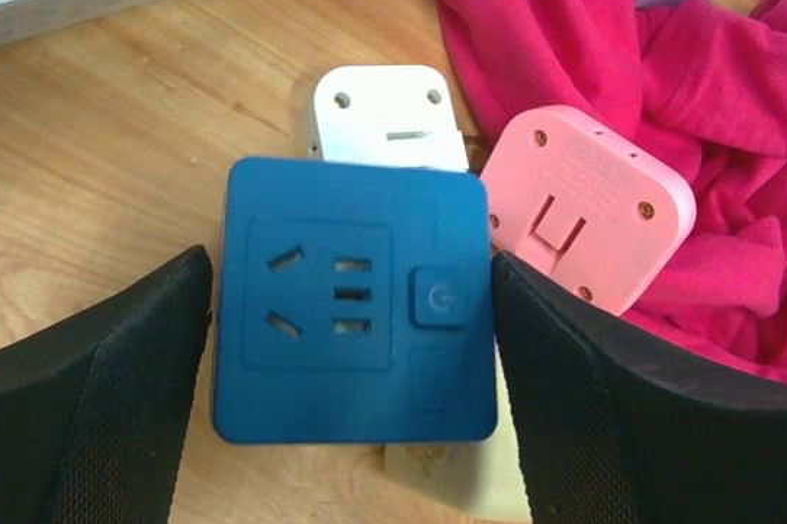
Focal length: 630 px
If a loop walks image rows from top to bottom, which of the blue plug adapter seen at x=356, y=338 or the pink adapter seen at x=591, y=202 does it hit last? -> the blue plug adapter
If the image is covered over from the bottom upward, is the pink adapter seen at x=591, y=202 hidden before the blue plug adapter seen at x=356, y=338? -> no
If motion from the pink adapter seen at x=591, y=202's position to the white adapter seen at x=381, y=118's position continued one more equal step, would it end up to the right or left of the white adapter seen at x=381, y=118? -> left
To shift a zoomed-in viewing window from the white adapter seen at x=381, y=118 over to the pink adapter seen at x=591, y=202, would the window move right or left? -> right
